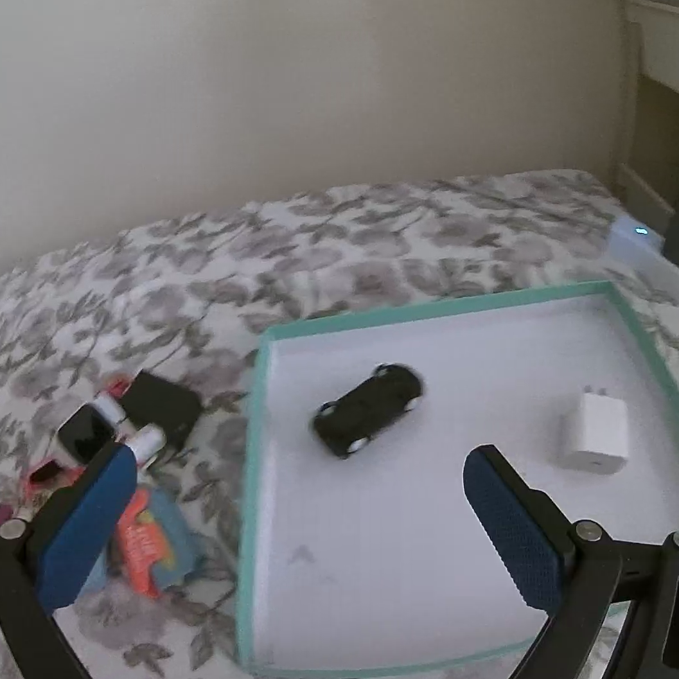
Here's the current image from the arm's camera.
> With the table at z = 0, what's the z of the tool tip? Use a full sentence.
To bring its tips level with the table, the hand must descend 11.5 centimetres.
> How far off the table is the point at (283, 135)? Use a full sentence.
The point at (283, 135) is 7.0 centimetres above the table.
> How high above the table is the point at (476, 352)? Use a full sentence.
Measured up from the table, the point at (476, 352) is at 0.0 centimetres.
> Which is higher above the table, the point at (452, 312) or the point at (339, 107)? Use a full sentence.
The one that's higher is the point at (339, 107).
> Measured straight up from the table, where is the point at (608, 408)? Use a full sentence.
Relative to the table, the height of the point at (608, 408) is 2.8 centimetres.
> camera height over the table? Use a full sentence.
The lens's height over the table is 23.1 centimetres.
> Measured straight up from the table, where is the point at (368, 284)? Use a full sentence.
Relative to the table, the height of the point at (368, 284) is 0.0 centimetres.
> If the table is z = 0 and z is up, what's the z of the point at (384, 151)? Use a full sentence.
The point at (384, 151) is 2.6 centimetres above the table.
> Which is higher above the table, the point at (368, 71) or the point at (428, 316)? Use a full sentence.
Of the point at (368, 71) and the point at (428, 316), the point at (368, 71) is higher.
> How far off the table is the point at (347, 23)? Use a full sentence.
Relative to the table, the height of the point at (347, 23) is 20.6 centimetres.
